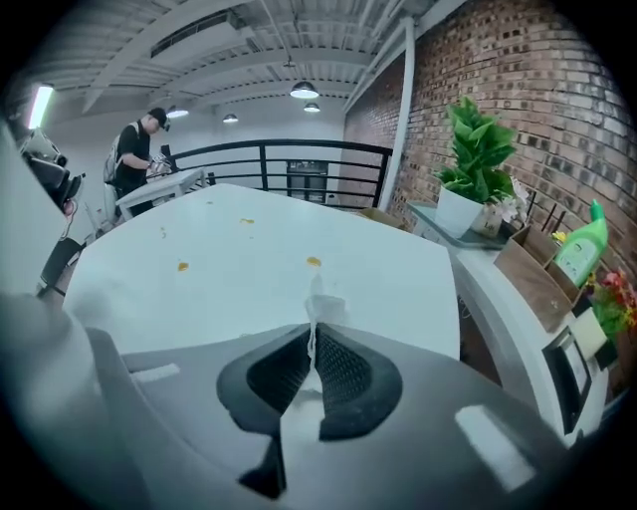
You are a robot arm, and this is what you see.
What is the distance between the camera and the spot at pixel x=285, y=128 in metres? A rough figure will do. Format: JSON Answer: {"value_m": 4.7}
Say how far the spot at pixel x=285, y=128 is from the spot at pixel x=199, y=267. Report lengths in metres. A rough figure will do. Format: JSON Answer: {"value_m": 6.5}
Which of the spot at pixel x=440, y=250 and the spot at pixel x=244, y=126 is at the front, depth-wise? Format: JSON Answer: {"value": "spot at pixel x=440, y=250"}
